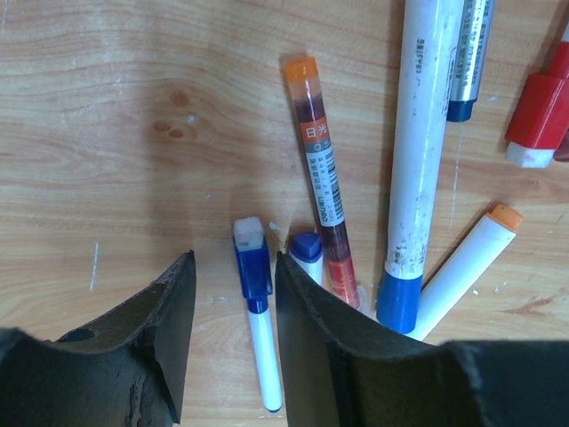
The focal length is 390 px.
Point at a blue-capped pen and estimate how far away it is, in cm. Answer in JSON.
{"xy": [252, 249], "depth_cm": 14.3}
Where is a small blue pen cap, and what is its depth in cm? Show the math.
Location: (397, 291)
Edges: (378, 299), (417, 305)
Apparent size = sqrt((417 - 378)**2 + (305 - 299)**2) = 39 px
Physical size ~ 1.6 cm
Distance = focal length * physical size / apparent size = 390 * 1.6 / 39 = 16.0 cm
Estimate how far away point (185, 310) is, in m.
0.110
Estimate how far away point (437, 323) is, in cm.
18.7
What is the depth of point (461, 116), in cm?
12.6
